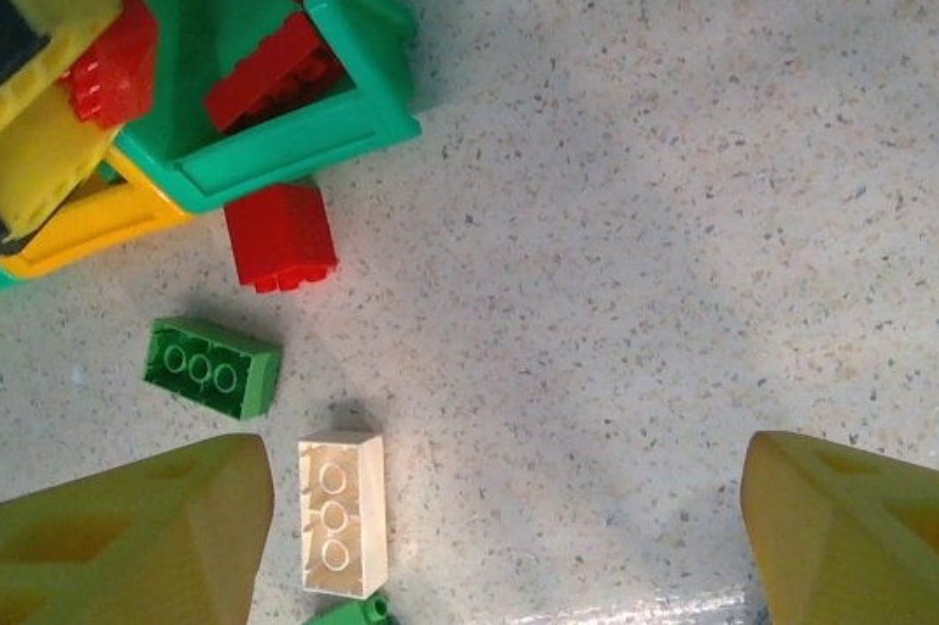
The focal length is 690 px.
(1) If the image is covered over from the top downward, is the green oblong brick at (212, 365) hidden before the cream oblong brick at (342, 515)?
Solution: yes
(2) Suppose the image is cut down the middle and the two halves trade places. Would the loose red brick at (284, 231) then sit in the left-hand half?
Solution: no
